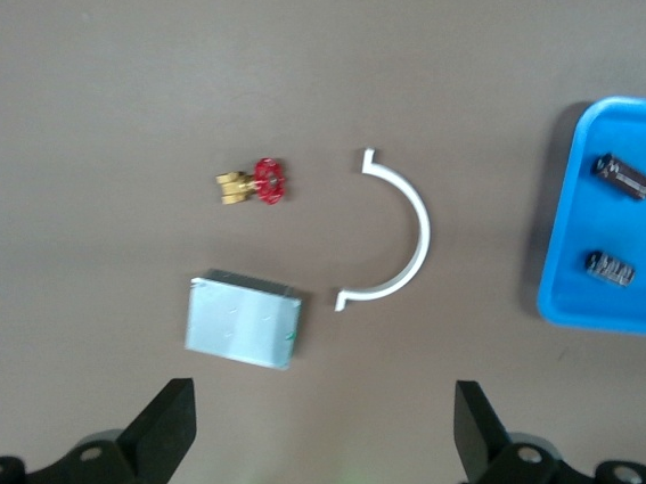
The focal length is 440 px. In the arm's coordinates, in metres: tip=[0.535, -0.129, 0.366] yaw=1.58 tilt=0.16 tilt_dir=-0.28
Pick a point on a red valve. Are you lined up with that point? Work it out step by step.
Red valve: pixel (269, 178)
Going straight down, the gripper lands at: (358, 212)
Error right in the image ~ -0.096 m
Error up in the image ~ 0.048 m
Image right, in the arm's axes = (cos(yaw), sin(yaw)) = (cos(1.58), sin(1.58)) = (-0.009, 1.000)
Image up, in the arm's axes = (-sin(yaw), cos(yaw)) = (-1.000, -0.009)
Move = error right * image right + error up * image up = -0.096 * (-0.009, 1.000) + 0.048 * (-1.000, -0.009) = (-0.047, -0.096) m
New position = tip + move = (0.535, -0.129) + (-0.047, -0.096) = (0.488, -0.225) m
Length of the move = sqrt((-0.047)**2 + (-0.096)**2) = 0.107 m
Lined up (within 0.02 m)? 0.107 >= 0.02, so no
